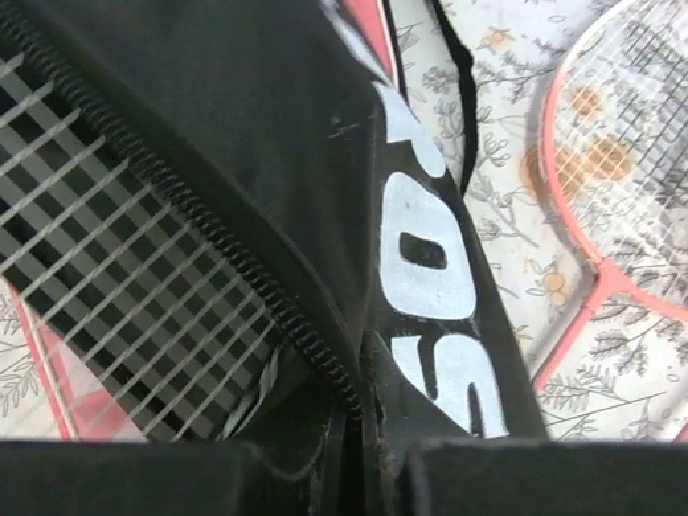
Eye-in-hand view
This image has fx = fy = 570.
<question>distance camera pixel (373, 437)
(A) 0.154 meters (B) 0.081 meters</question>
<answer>B</answer>
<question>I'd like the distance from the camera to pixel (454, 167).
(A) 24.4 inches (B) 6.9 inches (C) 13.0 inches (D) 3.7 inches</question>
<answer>C</answer>
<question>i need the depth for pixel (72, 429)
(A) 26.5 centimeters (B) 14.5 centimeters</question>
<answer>A</answer>
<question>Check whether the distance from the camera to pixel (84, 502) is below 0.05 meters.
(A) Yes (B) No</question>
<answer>A</answer>
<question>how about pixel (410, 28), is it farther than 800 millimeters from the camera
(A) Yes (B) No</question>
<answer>B</answer>
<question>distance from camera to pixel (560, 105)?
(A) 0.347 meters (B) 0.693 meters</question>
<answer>A</answer>
